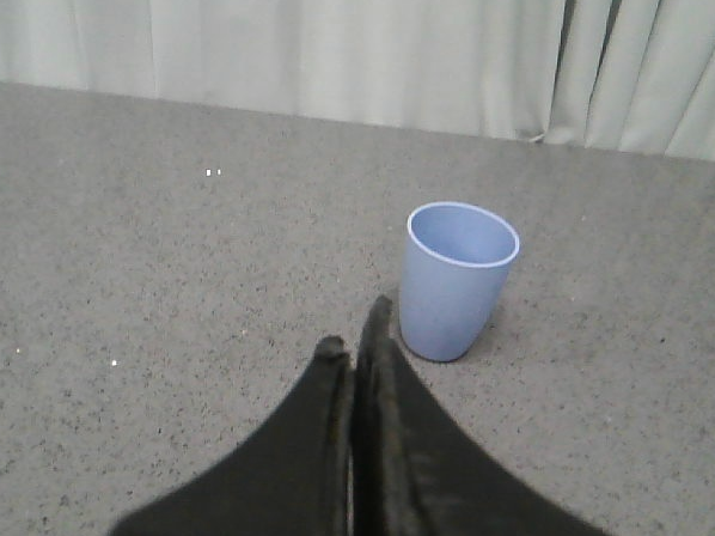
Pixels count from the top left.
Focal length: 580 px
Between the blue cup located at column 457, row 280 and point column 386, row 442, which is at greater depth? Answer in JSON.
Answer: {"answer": "blue cup located at column 457, row 280"}
